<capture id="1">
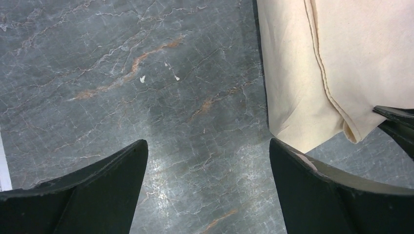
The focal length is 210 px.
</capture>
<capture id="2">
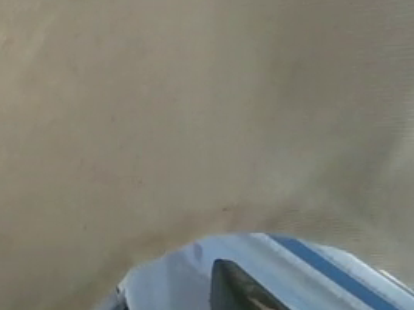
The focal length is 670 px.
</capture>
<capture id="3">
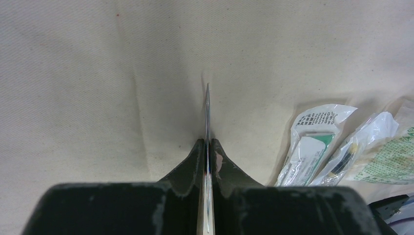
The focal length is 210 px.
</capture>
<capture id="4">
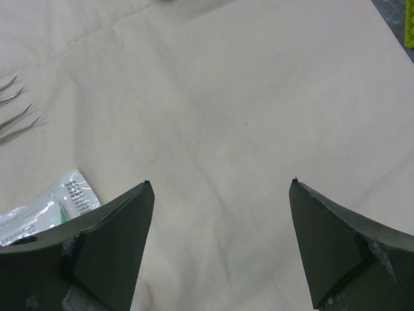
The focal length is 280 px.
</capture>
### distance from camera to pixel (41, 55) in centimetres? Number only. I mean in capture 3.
9.0

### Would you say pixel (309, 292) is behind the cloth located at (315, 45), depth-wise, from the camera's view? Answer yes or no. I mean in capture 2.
yes

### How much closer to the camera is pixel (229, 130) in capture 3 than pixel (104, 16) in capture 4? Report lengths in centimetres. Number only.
13.7

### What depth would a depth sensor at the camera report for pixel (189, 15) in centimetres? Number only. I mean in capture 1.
30.0

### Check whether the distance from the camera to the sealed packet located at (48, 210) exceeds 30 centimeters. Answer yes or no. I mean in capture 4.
no

